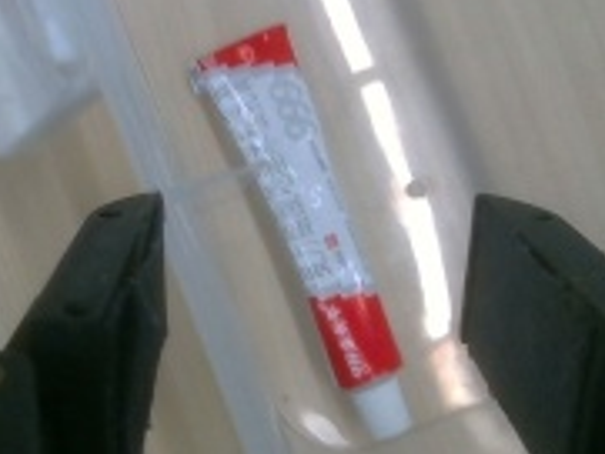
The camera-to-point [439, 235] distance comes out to 24.0 centimetres.
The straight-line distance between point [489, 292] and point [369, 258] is 13.8 centimetres.
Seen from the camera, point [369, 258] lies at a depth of 23.7 centimetres.
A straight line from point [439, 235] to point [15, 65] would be 14.1 centimetres long.
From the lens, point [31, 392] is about 6.5 centimetres away.
